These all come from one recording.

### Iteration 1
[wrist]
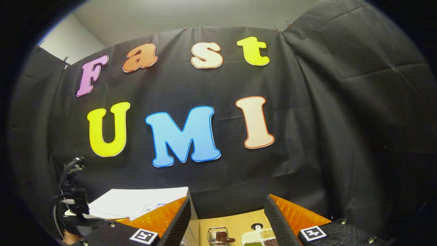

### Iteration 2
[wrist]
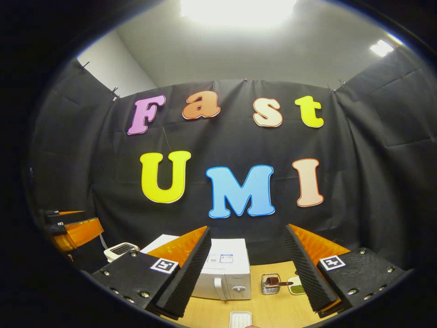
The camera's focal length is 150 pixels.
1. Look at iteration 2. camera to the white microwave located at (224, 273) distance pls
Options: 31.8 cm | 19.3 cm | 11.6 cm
31.8 cm
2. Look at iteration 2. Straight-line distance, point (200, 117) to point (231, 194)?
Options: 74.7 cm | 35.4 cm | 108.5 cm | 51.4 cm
51.4 cm
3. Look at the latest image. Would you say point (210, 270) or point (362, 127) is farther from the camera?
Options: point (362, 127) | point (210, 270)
point (362, 127)
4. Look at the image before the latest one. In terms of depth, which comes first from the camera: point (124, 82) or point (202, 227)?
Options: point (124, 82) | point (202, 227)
point (202, 227)
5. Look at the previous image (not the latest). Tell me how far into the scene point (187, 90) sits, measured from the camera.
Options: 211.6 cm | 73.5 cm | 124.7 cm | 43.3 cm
73.5 cm
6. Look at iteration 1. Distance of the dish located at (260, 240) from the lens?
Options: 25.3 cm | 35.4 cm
35.4 cm
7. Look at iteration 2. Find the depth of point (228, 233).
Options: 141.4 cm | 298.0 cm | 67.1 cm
67.1 cm
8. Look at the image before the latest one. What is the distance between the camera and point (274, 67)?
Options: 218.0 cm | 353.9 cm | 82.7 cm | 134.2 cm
82.7 cm
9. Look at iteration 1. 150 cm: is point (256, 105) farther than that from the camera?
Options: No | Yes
No
